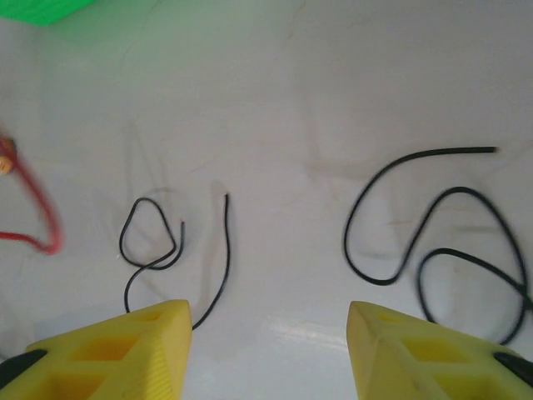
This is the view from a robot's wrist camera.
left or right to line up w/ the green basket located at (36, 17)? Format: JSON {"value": "left"}
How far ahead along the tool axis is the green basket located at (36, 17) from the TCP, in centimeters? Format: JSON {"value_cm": 34.9}
